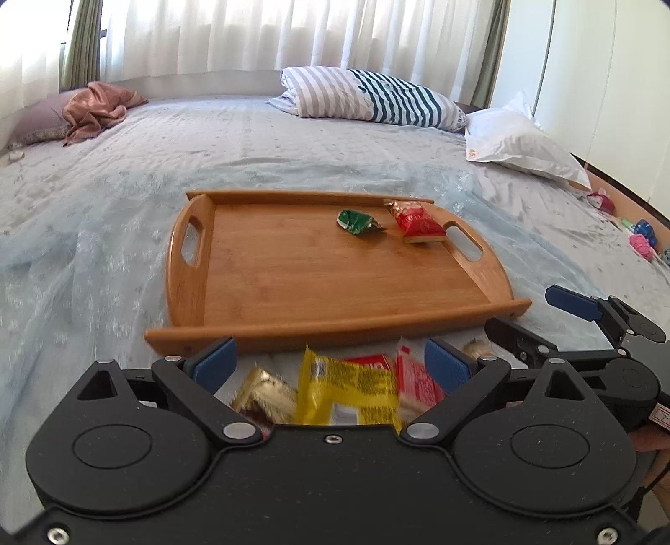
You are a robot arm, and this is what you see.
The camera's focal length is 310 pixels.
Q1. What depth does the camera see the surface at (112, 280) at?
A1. about 25.6 cm

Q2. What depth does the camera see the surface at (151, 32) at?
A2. about 104.5 cm

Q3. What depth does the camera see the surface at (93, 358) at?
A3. about 18.5 cm

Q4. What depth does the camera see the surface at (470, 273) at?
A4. about 35.8 cm

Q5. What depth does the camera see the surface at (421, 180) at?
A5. about 58.7 cm

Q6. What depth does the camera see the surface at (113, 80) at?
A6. about 110.6 cm

